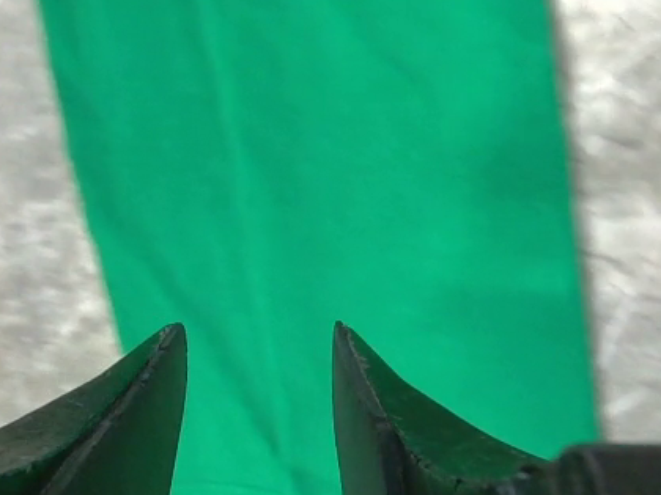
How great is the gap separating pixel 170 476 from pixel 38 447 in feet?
0.19

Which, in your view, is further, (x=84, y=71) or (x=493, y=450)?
(x=84, y=71)

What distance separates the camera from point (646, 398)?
0.21 meters

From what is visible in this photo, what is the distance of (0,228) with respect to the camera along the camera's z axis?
351mm

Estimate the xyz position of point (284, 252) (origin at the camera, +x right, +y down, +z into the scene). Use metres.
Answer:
(-0.020, 0.002, 0.258)

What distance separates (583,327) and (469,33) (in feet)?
0.34

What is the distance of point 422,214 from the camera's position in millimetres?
226

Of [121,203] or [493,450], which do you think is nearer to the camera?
[493,450]

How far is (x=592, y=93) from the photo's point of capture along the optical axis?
193 millimetres

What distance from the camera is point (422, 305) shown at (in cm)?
23.5

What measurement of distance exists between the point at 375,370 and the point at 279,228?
0.15 m

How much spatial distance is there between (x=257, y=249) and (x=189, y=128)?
60 millimetres

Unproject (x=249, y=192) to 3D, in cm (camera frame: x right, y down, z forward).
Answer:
(-3.4, -2.3, 25.8)

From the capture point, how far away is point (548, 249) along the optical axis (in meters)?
0.21

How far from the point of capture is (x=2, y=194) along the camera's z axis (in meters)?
0.34

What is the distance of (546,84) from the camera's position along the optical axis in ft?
0.65

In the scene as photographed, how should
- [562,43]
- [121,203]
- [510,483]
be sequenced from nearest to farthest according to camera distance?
[510,483] → [562,43] → [121,203]

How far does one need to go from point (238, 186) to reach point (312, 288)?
0.175ft

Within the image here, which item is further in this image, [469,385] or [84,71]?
[84,71]

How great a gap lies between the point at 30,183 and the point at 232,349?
5.97 inches

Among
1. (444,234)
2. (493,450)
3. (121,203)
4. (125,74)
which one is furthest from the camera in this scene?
(121,203)

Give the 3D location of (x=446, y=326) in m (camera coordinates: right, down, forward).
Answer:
(0.042, 0.029, 0.233)

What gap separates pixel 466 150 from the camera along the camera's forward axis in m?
0.21
